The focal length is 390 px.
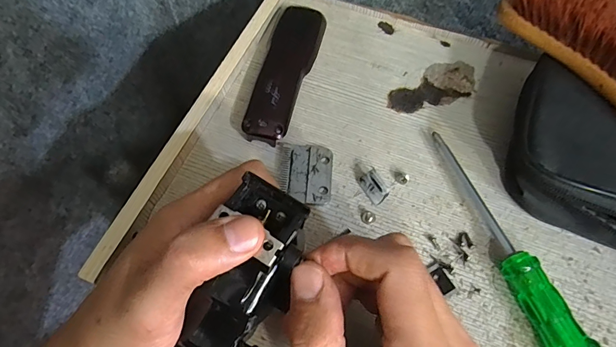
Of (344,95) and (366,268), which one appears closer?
(366,268)

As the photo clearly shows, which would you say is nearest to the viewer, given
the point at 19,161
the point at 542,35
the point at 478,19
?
the point at 542,35

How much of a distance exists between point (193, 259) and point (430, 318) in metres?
0.095

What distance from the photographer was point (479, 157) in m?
0.287

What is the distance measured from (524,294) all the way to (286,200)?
155mm

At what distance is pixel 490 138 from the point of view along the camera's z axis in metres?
0.293

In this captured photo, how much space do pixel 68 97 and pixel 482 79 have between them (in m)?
0.457

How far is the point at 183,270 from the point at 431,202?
7.14 inches

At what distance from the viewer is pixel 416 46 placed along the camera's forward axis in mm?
336

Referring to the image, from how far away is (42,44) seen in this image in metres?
0.418

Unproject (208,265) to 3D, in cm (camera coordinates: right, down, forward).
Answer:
(-4.0, 3.7, 15.8)

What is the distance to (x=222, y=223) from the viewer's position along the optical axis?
0.549ft

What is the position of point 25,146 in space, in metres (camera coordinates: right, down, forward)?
(-0.313, -0.030, 0.433)

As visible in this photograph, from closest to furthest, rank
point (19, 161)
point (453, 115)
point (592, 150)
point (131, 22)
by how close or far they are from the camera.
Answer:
point (592, 150) → point (453, 115) → point (19, 161) → point (131, 22)

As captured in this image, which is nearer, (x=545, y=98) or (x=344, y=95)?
(x=545, y=98)

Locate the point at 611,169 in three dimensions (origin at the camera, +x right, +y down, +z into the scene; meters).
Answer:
(0.174, -0.002, 0.225)

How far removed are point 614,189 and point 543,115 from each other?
0.188ft

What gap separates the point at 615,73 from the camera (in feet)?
0.776

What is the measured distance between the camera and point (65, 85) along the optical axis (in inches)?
18.20

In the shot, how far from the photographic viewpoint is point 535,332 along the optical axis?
0.760 ft

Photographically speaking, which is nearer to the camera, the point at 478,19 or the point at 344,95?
the point at 344,95

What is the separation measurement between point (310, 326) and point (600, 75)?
0.233m

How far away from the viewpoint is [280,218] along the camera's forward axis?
192 millimetres
